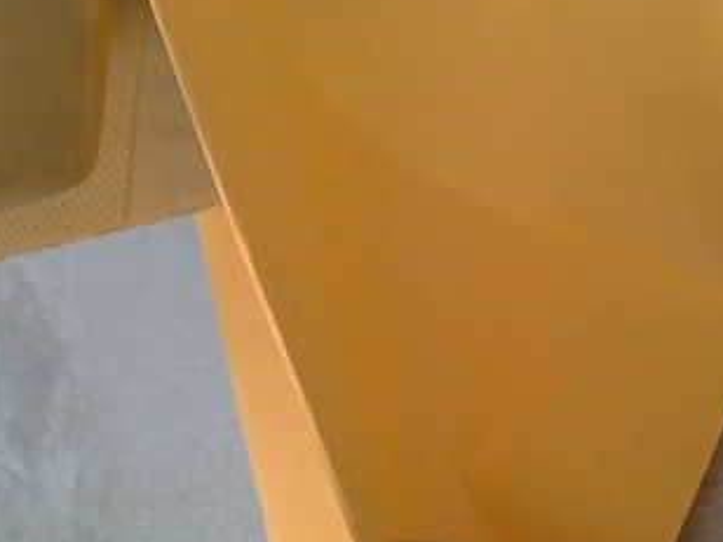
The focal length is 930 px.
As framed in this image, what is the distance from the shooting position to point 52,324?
225 mm

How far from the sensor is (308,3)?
0.361 ft

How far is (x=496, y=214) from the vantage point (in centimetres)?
10.9

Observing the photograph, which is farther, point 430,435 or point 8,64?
point 430,435

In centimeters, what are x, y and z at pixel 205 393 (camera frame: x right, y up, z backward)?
(-2.8, -2.2, -17.1)

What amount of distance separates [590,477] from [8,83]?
7.3cm

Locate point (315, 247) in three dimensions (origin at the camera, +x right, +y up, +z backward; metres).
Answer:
(-0.005, 0.003, -0.106)

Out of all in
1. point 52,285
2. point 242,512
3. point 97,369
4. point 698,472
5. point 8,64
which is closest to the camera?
point 8,64

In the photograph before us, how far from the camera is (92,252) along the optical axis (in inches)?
8.20

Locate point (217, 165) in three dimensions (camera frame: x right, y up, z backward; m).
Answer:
(-0.016, 0.012, -0.104)

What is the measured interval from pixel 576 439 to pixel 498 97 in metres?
0.04

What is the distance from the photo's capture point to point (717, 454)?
94mm

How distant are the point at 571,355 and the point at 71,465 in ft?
0.48

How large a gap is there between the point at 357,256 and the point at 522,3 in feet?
0.12

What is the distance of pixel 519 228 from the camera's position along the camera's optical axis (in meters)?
0.11

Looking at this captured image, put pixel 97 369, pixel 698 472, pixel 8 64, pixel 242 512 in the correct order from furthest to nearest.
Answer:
1. pixel 97 369
2. pixel 242 512
3. pixel 698 472
4. pixel 8 64

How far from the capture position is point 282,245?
0.343 feet

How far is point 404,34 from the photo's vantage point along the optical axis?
11.1 cm

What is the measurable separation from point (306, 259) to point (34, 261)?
15.0 centimetres

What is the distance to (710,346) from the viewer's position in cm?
9.4

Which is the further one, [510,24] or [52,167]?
[510,24]

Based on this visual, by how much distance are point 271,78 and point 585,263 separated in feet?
0.14

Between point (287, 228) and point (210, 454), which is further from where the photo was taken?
point (210, 454)
